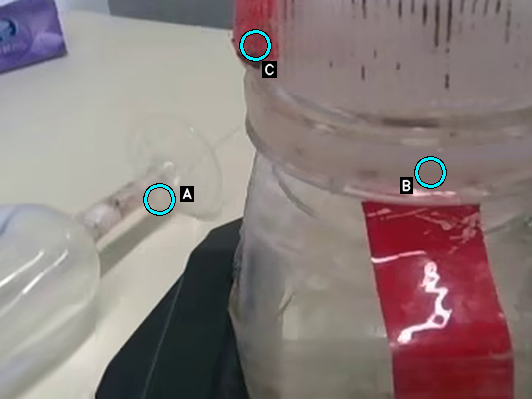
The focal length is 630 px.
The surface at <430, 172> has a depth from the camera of 5.9 cm.
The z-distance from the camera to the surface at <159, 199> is 38.3 cm.
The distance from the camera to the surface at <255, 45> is 6.2 cm.
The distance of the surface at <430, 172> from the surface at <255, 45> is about 2.1 cm.
